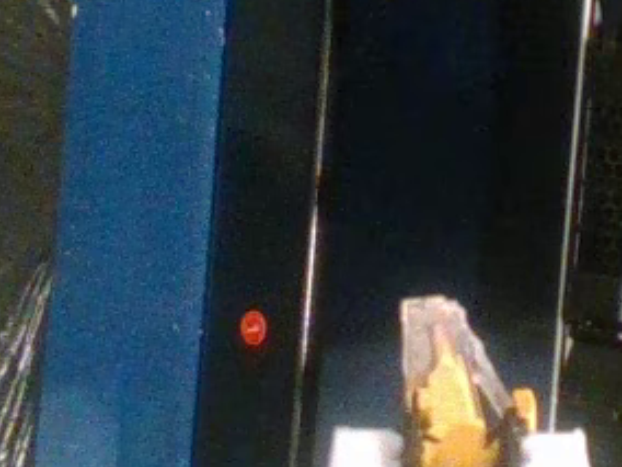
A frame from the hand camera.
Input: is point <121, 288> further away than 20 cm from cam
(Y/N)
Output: Y
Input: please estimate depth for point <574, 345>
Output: 33.0 cm
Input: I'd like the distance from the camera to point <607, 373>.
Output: 32.3 cm
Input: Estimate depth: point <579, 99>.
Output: 32.6 cm
